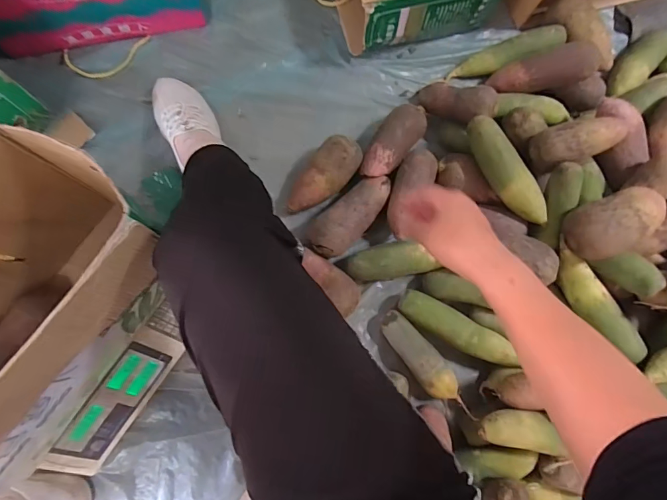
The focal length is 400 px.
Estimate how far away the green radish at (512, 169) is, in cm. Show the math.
Edges: (471, 119), (541, 224)
Real span ≈ 20.5 cm
Span in the image = sqrt((541 - 471)^2 + (224 - 119)^2) = 126 px
Depth = focal length * real span / span in the image = 400 * 20.5 / 126 = 65.1 cm
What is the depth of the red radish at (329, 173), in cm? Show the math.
Edges: (348, 137), (291, 213)
Real span ≈ 16.0 cm
Span in the image = sqrt((348 - 291)^2 + (213 - 137)^2) = 95 px
Depth = focal length * real span / span in the image = 400 * 16.0 / 95 = 67.4 cm
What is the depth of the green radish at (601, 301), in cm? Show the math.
Edges: (559, 246), (645, 357)
Real span ≈ 22.6 cm
Span in the image = sqrt((645 - 559)^2 + (357 - 246)^2) = 140 px
Depth = focal length * real span / span in the image = 400 * 22.6 / 140 = 64.6 cm
